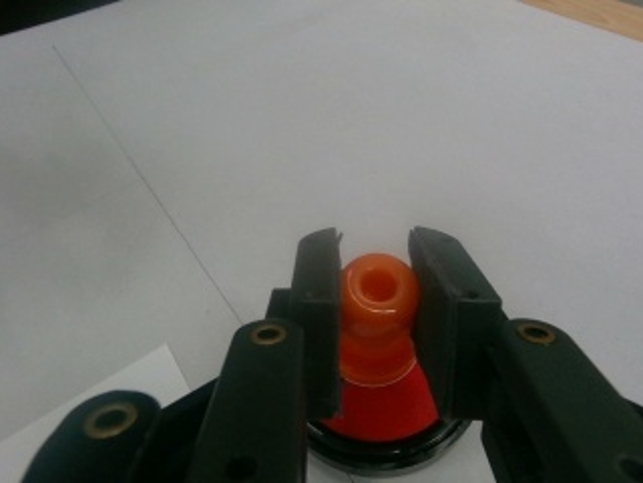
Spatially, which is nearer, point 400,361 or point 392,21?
point 400,361

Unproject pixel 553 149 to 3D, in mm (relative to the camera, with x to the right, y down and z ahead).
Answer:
(115, -45, 212)

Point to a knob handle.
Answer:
(376, 302)

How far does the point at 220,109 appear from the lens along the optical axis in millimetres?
261

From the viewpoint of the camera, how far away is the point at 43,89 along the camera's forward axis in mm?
294

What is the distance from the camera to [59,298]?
181 mm

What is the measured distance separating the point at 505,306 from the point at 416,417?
0.059 m

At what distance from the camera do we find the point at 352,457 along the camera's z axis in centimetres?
12.0

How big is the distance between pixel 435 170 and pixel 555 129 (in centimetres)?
7.2

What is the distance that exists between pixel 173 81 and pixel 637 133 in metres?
0.271

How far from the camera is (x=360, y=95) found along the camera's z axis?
0.258m

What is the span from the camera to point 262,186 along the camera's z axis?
0.214 meters

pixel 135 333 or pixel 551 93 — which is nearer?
pixel 135 333

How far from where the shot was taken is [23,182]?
233 millimetres

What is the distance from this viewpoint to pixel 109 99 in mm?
279

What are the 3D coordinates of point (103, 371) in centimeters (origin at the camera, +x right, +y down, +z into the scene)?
(-7.8, 4.6, 15.8)

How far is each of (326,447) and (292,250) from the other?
85 mm
